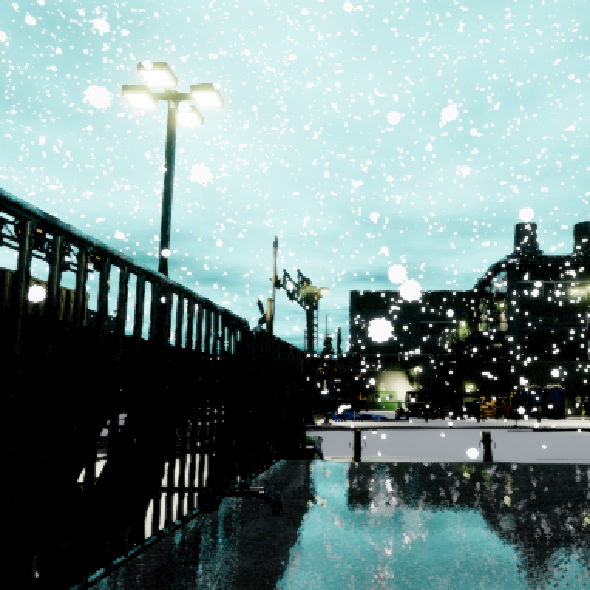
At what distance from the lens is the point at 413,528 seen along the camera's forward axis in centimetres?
212

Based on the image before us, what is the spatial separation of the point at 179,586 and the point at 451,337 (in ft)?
200

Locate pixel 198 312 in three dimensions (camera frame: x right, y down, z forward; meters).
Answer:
(-0.36, 0.08, 2.01)

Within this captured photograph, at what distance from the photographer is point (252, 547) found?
1957 mm

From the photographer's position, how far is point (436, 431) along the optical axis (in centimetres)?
2888

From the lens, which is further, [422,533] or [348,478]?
[348,478]

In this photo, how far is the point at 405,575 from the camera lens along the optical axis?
1.57 meters

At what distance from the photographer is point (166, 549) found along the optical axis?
1.99m

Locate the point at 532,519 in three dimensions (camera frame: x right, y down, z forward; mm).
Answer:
(1160, 1106, 2193)

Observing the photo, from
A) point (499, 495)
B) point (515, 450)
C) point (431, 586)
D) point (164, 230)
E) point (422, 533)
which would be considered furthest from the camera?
point (515, 450)

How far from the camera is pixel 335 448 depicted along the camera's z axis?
2046 centimetres

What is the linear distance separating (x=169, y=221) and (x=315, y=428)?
21.0 m

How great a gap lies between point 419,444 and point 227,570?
21.9 metres

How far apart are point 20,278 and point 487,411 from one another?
145 ft

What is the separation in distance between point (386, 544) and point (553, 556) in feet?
2.12

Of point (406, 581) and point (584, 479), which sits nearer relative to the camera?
point (406, 581)

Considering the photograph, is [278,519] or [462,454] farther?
[462,454]

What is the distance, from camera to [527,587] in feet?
4.63

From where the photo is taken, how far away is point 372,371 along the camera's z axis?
197 ft

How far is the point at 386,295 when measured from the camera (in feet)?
202

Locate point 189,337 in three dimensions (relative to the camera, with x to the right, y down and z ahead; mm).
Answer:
(-370, 166, 1893)

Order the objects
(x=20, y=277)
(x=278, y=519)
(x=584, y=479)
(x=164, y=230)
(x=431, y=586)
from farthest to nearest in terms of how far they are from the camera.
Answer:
(x=164, y=230), (x=584, y=479), (x=278, y=519), (x=431, y=586), (x=20, y=277)

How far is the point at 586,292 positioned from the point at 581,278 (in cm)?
1013
